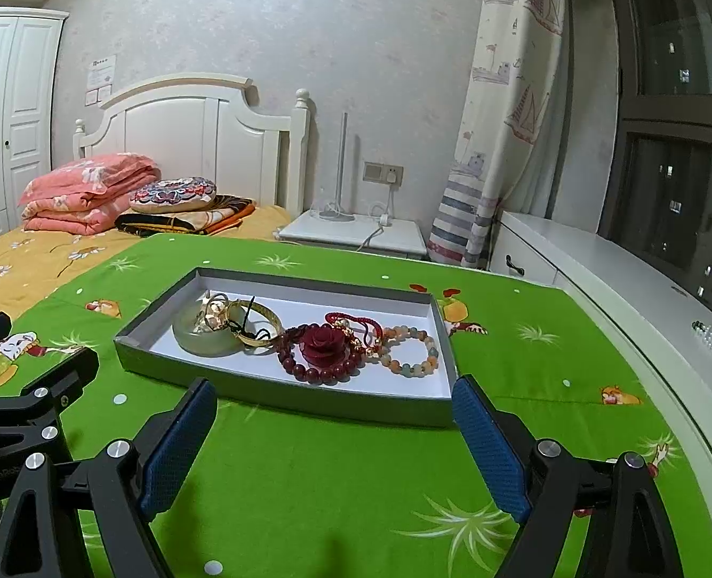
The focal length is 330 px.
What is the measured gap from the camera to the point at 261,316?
1.134ft

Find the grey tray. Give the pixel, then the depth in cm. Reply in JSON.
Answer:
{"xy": [162, 363], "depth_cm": 22.7}

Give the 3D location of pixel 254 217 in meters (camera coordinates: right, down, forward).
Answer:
(-0.414, -0.296, 1.290)

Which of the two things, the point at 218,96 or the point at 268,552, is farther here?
the point at 218,96

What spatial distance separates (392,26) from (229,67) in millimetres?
785

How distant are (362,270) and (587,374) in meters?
0.347

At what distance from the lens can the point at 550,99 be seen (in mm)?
738

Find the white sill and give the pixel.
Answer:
(653, 316)

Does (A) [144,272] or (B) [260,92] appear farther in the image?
(B) [260,92]

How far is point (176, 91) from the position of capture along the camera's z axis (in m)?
1.243

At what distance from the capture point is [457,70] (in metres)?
1.174

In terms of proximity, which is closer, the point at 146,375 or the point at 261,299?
the point at 146,375

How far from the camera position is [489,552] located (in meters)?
0.139

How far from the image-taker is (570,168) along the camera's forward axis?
0.848m

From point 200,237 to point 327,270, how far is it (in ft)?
0.911

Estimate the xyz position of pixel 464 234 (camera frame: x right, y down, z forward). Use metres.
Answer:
(0.383, -0.193, 1.109)

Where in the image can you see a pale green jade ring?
[197, 340]

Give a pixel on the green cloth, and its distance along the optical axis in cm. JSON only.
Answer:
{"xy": [333, 502], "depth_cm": 17.2}

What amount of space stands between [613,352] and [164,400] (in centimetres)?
53.0

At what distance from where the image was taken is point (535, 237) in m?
0.687

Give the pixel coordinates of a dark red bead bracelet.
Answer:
[314, 374]

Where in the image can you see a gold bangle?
(260, 324)

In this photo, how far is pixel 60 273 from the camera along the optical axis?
28.19 inches
